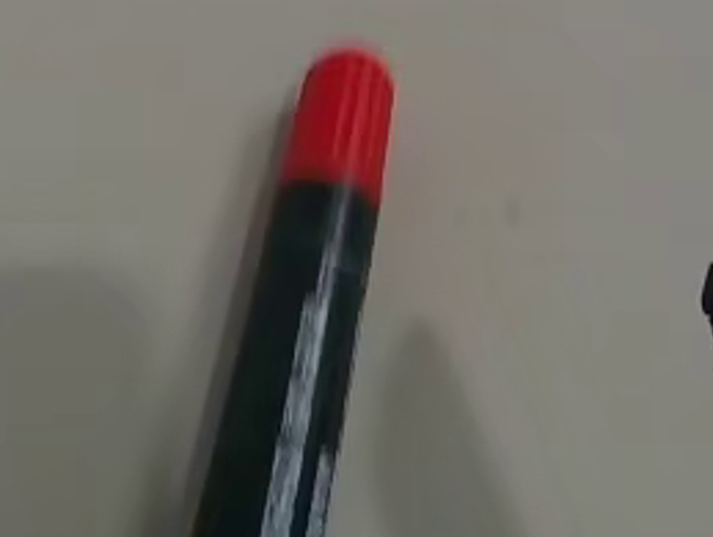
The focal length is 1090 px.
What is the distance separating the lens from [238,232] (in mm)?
171

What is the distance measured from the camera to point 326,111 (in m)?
0.170

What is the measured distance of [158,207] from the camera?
173 millimetres

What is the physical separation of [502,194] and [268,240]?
3.9cm

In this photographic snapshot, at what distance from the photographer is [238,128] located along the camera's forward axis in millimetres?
182

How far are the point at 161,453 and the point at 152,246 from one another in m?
0.035

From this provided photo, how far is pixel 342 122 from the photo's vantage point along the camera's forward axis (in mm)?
169

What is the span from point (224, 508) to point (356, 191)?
52 mm

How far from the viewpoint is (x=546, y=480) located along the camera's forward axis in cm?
15.0

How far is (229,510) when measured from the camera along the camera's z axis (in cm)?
13.9

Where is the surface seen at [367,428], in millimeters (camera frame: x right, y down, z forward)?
(1, 22, 154)

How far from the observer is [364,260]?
0.162m

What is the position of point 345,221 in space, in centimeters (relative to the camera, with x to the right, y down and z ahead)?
(-0.2, -0.7, 16.1)

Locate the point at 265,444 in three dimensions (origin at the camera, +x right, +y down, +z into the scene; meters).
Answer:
(-0.012, 0.023, 0.143)

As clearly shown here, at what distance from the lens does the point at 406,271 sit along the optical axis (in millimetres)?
168

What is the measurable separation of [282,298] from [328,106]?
35 millimetres
